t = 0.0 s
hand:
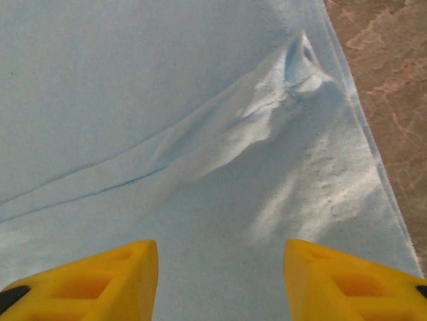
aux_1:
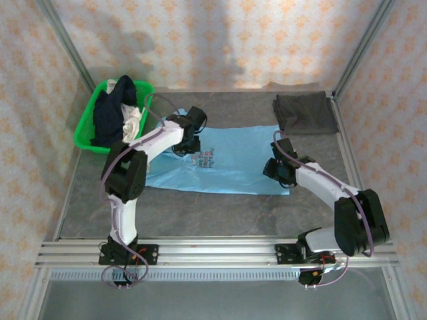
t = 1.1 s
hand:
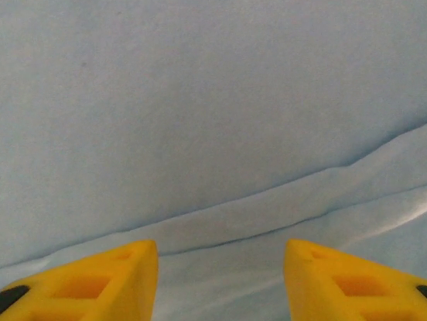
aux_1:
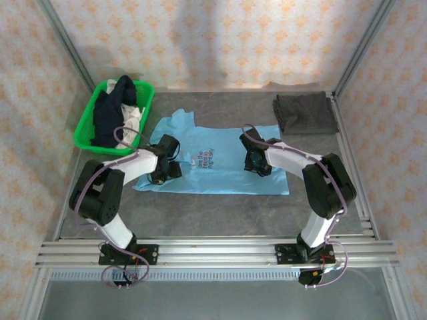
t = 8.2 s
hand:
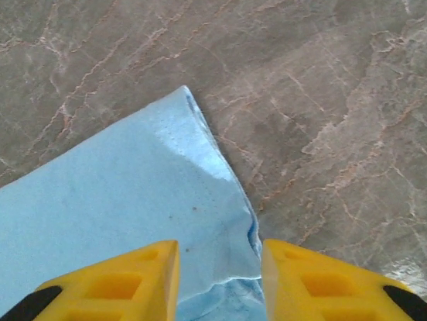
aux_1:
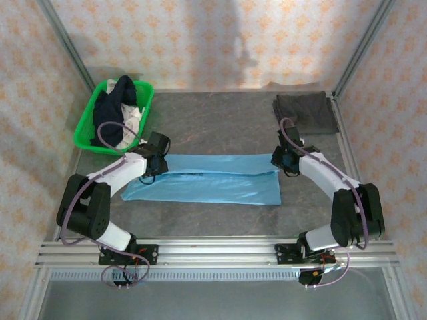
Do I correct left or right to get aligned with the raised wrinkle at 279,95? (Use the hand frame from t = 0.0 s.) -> right
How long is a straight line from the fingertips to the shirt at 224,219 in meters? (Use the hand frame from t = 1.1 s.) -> about 0.019 m
